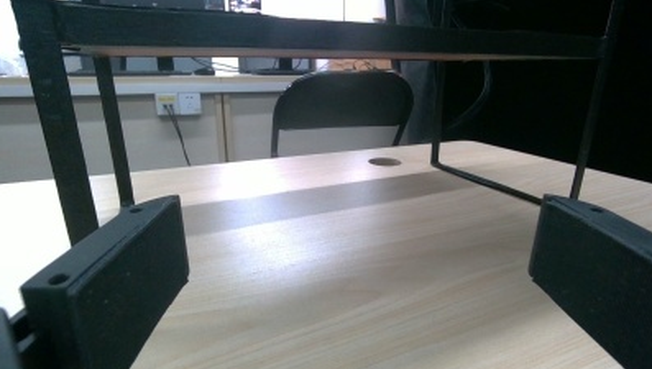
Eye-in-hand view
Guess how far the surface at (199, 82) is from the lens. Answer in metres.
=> About 1.449 metres.
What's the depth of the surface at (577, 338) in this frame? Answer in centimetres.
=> About 17.4 centimetres.
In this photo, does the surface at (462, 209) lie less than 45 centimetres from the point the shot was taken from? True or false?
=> True.
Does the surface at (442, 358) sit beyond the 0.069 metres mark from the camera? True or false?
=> True.
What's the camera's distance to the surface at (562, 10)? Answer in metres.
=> About 1.094 metres.
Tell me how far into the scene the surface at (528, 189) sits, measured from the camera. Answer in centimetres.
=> About 39.4 centimetres.
